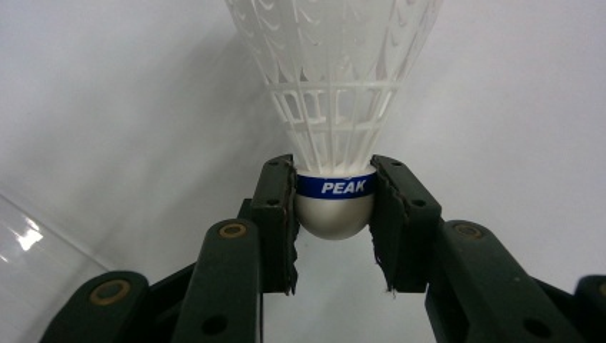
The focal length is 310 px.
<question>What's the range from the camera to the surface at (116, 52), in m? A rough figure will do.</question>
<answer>0.13m</answer>
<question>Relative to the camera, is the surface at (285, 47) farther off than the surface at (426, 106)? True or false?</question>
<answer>false</answer>
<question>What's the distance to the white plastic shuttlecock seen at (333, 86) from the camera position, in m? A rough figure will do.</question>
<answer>0.07m</answer>
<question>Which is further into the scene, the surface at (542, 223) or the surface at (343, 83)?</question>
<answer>the surface at (542, 223)</answer>
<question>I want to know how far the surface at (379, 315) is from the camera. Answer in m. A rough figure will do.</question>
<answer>0.15m</answer>
